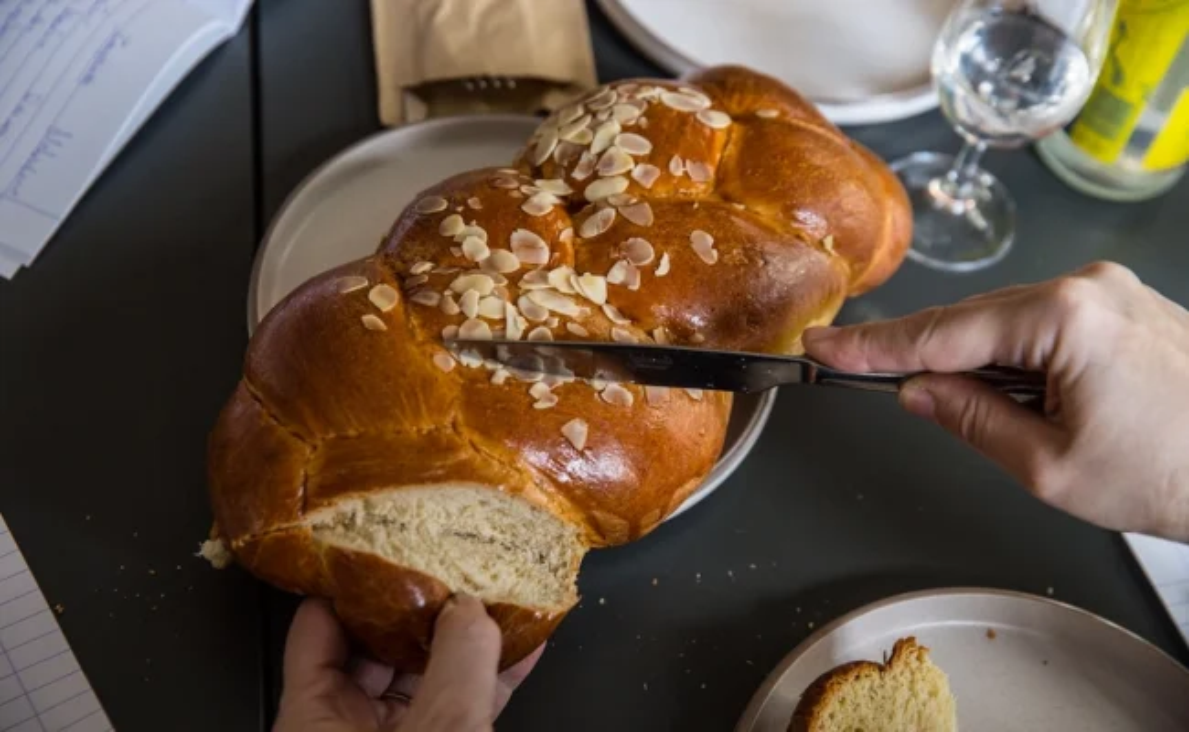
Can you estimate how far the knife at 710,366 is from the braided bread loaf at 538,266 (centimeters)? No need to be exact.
7 cm
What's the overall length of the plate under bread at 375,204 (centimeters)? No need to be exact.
22 cm
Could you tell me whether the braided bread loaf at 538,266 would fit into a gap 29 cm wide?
yes
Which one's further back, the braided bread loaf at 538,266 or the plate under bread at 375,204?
the plate under bread
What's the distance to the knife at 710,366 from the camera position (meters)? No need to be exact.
0.56 m
